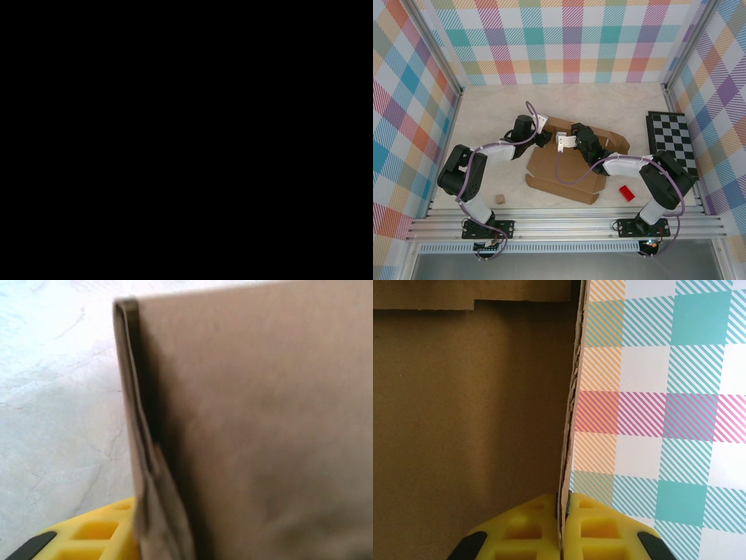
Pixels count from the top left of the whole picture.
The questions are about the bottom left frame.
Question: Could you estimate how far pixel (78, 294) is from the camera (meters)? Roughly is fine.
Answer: 0.29 meters

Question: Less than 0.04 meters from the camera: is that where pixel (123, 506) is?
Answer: No

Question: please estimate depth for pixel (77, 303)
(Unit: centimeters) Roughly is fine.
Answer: 28 centimeters

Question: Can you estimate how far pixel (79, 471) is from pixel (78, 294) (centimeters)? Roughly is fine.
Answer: 23 centimeters

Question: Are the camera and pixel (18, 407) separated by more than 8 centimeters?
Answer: Yes

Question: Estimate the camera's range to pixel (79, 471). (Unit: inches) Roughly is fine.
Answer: 7 inches

